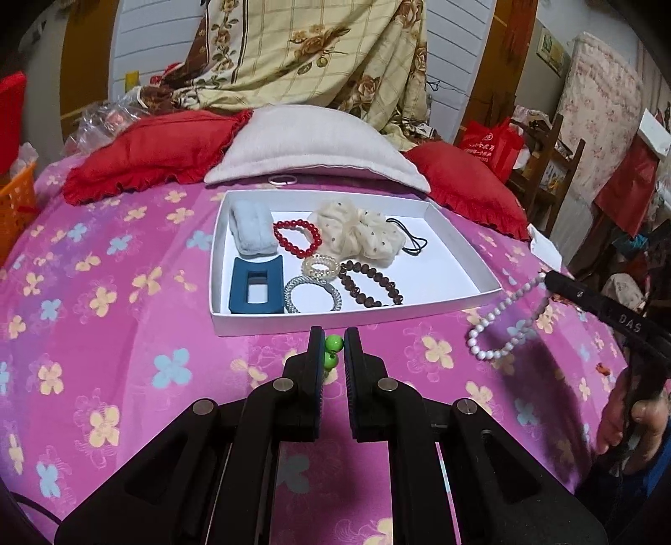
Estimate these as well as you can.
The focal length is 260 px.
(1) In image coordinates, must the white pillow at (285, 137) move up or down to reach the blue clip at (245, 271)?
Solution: Down
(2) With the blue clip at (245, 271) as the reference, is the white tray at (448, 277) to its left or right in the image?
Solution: Right
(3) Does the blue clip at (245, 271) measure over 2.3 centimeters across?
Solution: Yes
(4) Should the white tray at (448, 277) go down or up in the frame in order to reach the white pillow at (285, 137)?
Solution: Up
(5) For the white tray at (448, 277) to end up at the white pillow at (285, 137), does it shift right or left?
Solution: Left
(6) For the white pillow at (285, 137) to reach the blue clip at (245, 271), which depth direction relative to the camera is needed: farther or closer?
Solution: Closer
